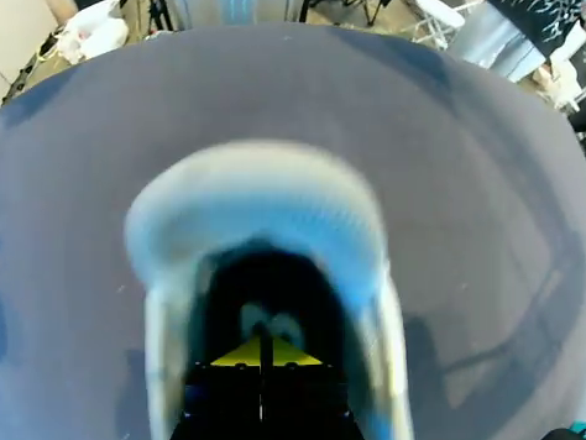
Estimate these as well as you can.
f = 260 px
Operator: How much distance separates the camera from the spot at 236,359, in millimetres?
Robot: About 78 millimetres.
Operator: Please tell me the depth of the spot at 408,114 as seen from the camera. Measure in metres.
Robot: About 0.200 metres.
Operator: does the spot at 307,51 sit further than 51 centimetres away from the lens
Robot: No.
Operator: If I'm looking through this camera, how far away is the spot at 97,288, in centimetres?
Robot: About 13.0 centimetres.
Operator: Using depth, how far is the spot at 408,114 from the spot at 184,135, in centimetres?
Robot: About 18.3 centimetres.
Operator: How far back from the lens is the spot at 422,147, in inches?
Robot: About 7.5 inches.
